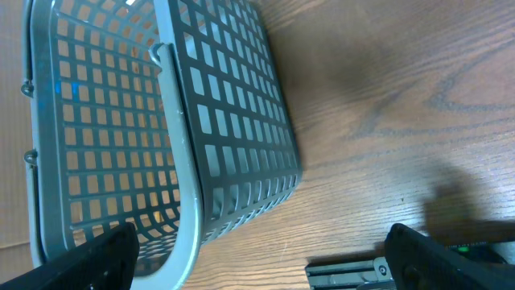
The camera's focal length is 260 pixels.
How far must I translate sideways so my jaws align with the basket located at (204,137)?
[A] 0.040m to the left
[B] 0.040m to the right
[A] 0.040m to the left
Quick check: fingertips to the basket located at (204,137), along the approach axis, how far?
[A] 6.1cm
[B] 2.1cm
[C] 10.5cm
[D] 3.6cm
[C] 10.5cm
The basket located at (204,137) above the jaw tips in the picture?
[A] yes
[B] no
[A] yes
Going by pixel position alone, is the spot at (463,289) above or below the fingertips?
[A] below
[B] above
[A] below
